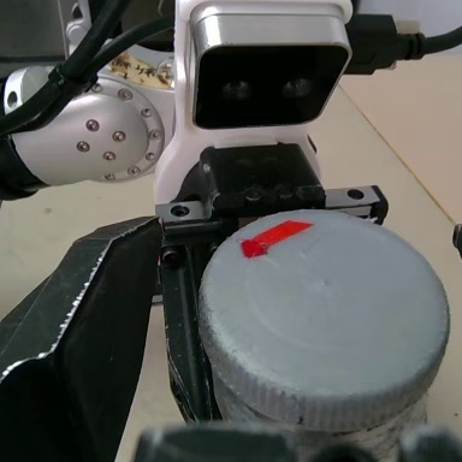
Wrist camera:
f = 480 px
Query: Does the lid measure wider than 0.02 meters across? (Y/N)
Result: Y.
